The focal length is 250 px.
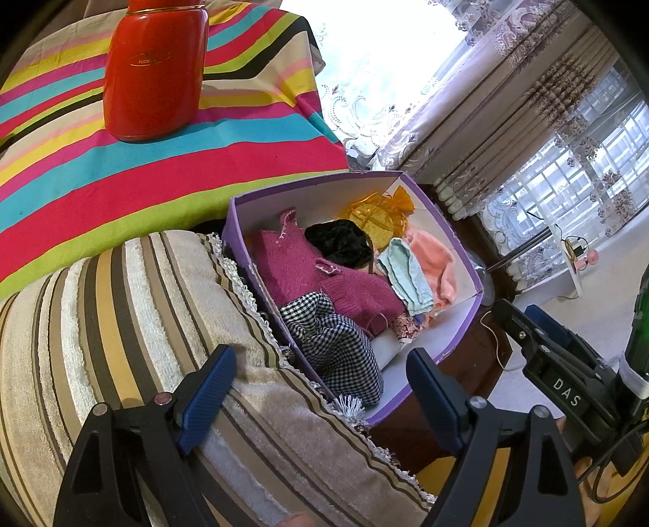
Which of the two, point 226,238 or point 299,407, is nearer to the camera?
point 299,407

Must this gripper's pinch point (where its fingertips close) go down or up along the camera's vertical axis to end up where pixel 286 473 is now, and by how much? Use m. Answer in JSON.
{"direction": "down", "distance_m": 0.049}

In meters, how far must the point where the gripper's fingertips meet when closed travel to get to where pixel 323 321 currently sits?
0.081

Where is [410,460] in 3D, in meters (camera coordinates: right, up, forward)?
(0.358, -0.717, 0.756)

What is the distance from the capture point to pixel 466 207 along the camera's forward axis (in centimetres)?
142.2

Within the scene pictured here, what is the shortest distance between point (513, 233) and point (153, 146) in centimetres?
202.0

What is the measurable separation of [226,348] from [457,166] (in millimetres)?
1757

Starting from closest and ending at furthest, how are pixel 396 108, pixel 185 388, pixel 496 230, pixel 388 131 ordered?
pixel 185 388 → pixel 396 108 → pixel 388 131 → pixel 496 230

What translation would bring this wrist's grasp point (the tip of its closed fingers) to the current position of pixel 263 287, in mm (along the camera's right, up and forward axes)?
(-43, 28, 60)

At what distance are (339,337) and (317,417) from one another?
89mm

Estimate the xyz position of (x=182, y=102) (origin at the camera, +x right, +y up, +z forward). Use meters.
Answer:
(-0.161, 0.207, 0.206)

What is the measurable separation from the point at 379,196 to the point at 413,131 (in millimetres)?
812

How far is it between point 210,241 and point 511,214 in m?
1.946

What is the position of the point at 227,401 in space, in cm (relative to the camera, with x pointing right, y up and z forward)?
(-4.1, -5.4, 9.6)

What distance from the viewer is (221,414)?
89mm

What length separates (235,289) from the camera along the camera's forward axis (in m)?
0.167

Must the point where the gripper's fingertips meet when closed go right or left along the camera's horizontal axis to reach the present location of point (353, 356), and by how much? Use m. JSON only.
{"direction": "right", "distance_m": 0.029}

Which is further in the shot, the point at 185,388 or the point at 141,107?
the point at 141,107

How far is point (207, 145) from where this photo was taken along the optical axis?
0.245 m

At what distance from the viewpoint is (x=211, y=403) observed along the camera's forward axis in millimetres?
80

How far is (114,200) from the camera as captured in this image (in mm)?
173

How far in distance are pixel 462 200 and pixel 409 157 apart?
625 millimetres

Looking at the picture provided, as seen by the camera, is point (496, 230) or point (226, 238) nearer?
point (226, 238)

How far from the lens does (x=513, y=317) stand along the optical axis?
13.6 cm

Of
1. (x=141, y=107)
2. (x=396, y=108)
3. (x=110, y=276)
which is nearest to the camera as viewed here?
(x=110, y=276)

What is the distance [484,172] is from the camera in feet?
3.995

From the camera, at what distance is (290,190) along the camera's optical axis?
262 mm
